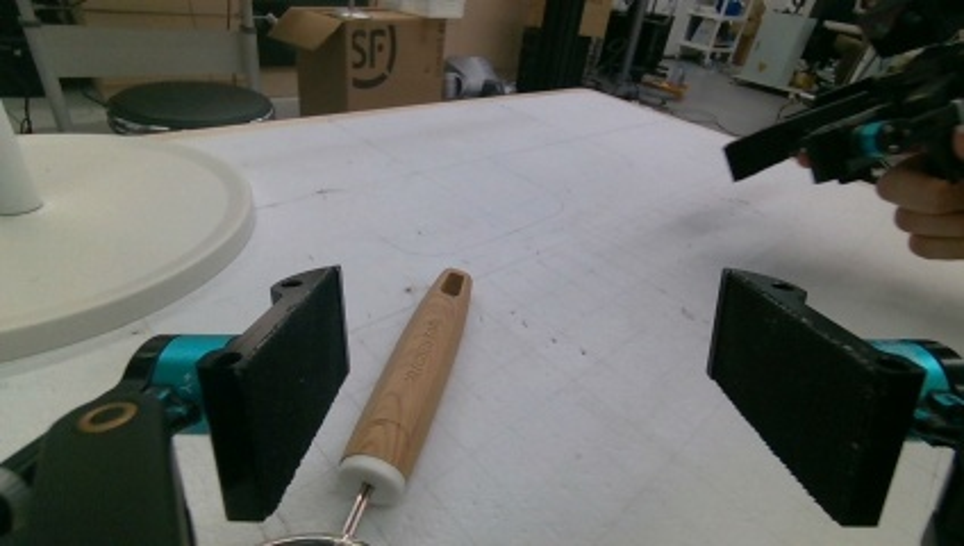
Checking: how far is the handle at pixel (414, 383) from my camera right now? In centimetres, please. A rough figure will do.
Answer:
17
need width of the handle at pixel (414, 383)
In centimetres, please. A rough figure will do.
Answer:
2
